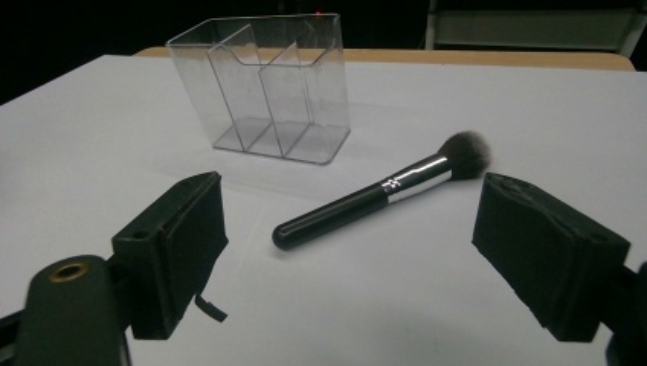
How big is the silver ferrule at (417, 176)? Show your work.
Real size: about 5.0 cm
Edge pixels: (385, 192), (448, 163)
Size in pixels = sqrt((448 - 385)^2 + (192 - 163)^2) = 69 px
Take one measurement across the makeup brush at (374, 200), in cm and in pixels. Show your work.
Real size: about 15.7 cm
Edge pixels: (282, 247), (488, 144)
Size in pixels = sqrt((488 - 282)^2 + (247 - 144)^2) = 230 px
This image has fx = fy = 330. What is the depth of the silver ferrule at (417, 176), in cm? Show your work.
Distance from the camera = focal length * real size / size in pixels = 330 * 5.0 / 69 = 23.9 cm
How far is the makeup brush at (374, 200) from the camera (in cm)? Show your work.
Distance from the camera = focal length * real size / size in pixels = 330 * 15.7 / 230 = 22.5 cm
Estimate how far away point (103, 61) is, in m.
0.582
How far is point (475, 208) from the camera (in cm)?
22.2
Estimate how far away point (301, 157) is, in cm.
27.9
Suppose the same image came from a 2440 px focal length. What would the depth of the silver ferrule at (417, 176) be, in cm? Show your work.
Distance from the camera = focal length * real size / size in pixels = 2440 * 5.0 / 69 = 176.8 cm
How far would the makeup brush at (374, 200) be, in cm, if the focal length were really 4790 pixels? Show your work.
Distance from the camera = focal length * real size / size in pixels = 4790 * 15.7 / 230 = 327.0 cm
